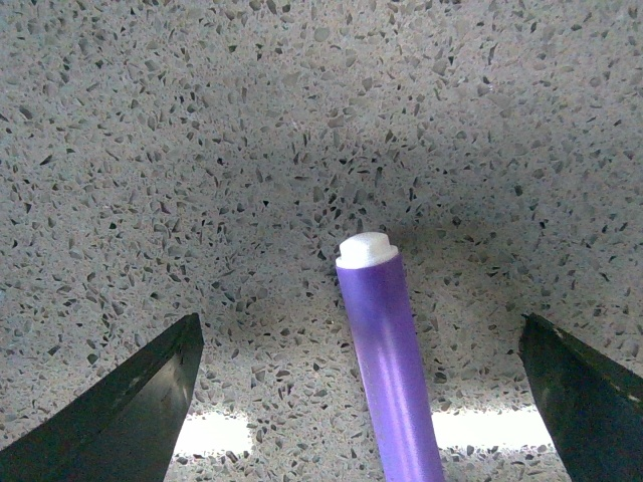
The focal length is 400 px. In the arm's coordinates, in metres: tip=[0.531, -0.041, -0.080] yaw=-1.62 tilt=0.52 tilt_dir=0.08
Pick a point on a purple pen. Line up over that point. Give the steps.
Purple pen: pixel (369, 263)
Where the gripper would land: (356, 331)
Offset right in the picture ≈ 0.002 m
Offset up in the picture ≈ 0.017 m
Picture right, in the arm's axes = (cos(yaw), sin(yaw)) = (cos(-1.62), sin(-1.62)) = (-0.049, -0.999)
Picture up, in the arm's axes = (-sin(yaw), cos(yaw)) = (0.999, -0.049)
Move = offset right × picture right + offset up × picture up = 0.002 × (-0.049, -0.999) + 0.017 × (0.999, -0.049) = (0.017, -0.003) m
New position = tip + move = (0.531, -0.041) + (0.017, -0.003) = (0.548, -0.044) m
Distance to move = √(0.017² + (-0.003)²) = 0.017 m
Lined up before the move (within 0.02 m)? 0.017 < 0.02, so yes
